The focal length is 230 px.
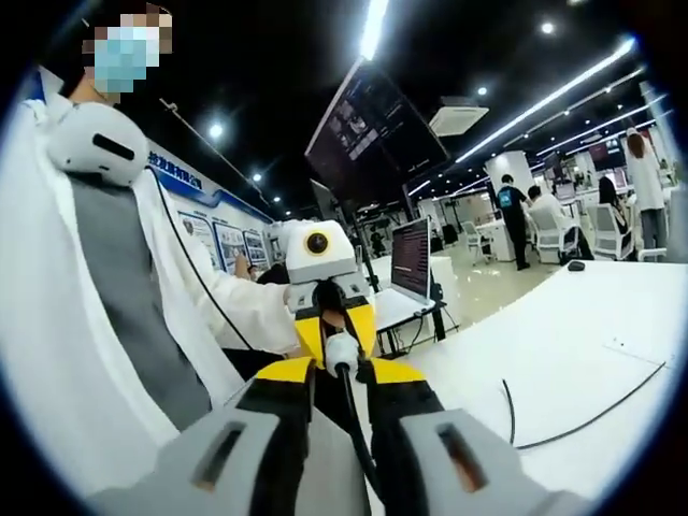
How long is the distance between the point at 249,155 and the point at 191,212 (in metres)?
1.39

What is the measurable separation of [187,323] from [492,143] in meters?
6.22

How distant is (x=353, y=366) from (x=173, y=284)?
0.29 meters

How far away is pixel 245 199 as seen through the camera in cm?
370.3

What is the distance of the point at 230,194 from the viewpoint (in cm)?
313.8

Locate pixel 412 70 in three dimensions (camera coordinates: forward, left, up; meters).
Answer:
(1.859, -0.794, 2.208)

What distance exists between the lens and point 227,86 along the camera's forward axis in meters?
1.54

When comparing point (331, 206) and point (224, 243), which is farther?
point (224, 243)

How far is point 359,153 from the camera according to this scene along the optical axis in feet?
2.22

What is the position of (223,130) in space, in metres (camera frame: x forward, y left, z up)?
(2.169, 1.495, 1.592)

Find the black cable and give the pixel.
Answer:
[356, 430]

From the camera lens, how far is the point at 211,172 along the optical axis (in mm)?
2653

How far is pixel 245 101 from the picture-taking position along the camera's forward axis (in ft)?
6.12

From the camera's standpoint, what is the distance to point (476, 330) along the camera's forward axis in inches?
24.03

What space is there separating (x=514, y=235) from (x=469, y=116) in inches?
77.42

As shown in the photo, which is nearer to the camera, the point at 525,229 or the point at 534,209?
the point at 534,209

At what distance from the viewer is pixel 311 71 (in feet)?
5.55

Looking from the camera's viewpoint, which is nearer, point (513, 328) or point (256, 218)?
point (513, 328)

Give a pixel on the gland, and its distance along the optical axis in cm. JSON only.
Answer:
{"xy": [341, 353], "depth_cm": 11.6}
